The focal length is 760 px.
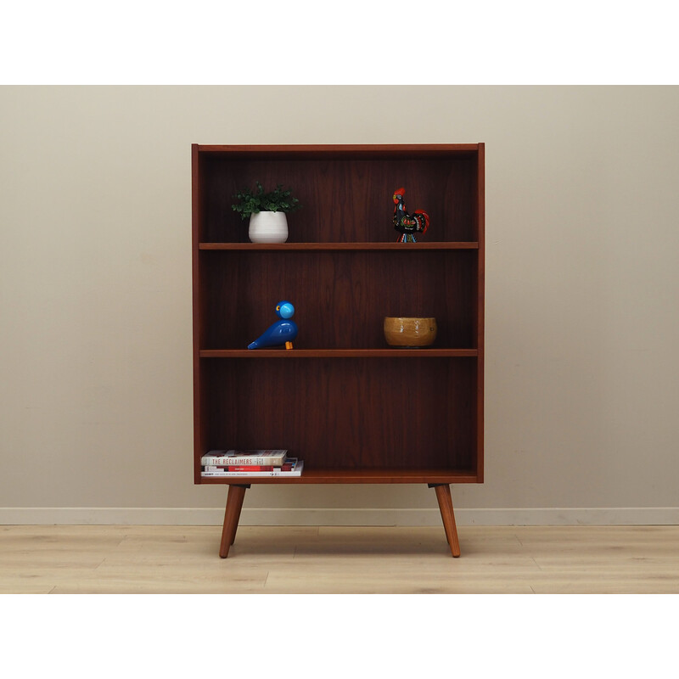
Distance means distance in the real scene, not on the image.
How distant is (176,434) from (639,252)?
219 centimetres

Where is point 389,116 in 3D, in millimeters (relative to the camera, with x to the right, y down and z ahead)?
(217, -972, 3314)

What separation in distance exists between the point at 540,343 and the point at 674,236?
75 centimetres

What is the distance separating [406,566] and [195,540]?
0.91 metres

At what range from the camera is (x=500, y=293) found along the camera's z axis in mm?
3336

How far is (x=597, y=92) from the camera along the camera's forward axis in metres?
3.30

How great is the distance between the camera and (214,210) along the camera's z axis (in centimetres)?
317

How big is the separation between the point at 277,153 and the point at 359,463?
132 cm

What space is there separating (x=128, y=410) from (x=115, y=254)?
69 centimetres

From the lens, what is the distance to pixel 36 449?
3375 millimetres

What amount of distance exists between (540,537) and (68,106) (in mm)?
2746

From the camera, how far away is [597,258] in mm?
3322

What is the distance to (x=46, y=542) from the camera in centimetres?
313

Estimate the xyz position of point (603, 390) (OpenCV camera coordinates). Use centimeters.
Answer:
(116, 22, 335)

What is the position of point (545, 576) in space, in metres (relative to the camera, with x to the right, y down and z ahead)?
(0.74, 0.85, 2.72)

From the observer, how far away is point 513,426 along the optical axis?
11.0 feet

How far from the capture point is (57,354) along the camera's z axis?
336cm

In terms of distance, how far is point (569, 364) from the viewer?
3342mm

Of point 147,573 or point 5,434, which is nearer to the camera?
point 147,573

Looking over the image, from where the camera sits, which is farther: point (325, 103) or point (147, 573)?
point (325, 103)

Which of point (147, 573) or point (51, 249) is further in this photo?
point (51, 249)
